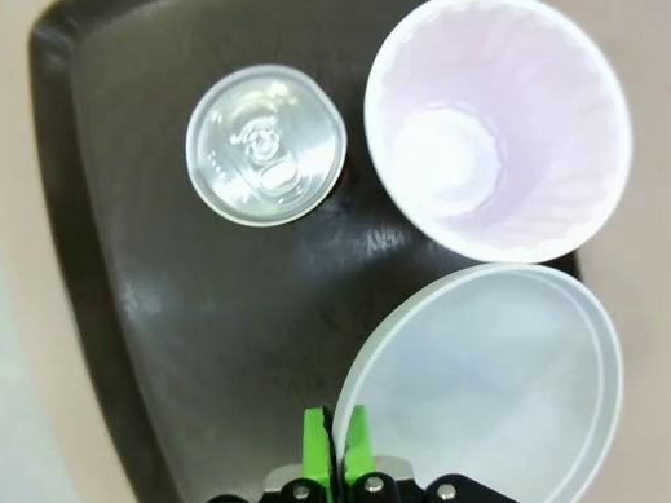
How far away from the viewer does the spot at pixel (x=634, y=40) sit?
About 0.244 meters from the camera.

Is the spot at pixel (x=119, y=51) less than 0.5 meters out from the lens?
Yes.

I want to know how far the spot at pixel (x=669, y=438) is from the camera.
That's 0.277 meters.

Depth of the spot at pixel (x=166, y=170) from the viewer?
Roughly 0.255 meters.

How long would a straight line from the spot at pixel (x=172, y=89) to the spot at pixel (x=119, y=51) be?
About 0.047 meters, straight-line.

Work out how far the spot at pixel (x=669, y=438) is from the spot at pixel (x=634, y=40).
Approximately 0.294 meters.

